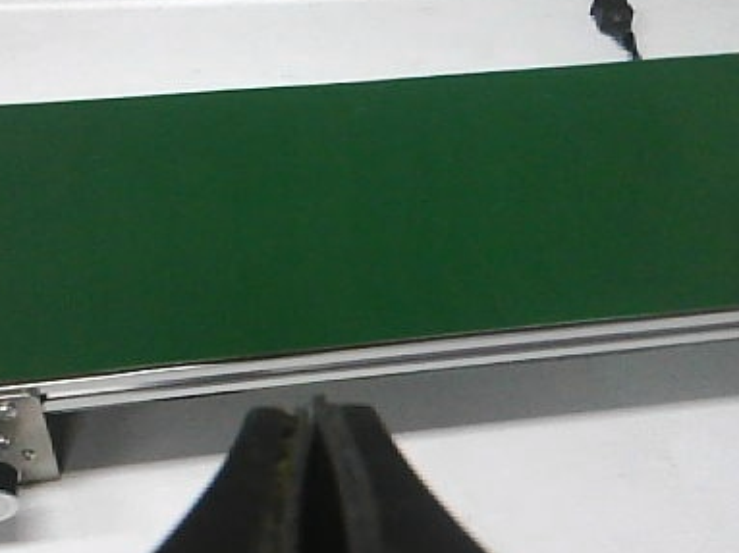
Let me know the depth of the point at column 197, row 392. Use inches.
14.1 in.
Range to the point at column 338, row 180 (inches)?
16.1 in.
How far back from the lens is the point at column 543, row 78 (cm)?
45.9 cm.
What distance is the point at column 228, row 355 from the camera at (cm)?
34.9 cm.
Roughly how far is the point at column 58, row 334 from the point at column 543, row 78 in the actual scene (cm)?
25.6 cm.
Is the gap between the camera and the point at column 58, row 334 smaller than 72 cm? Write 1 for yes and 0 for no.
1
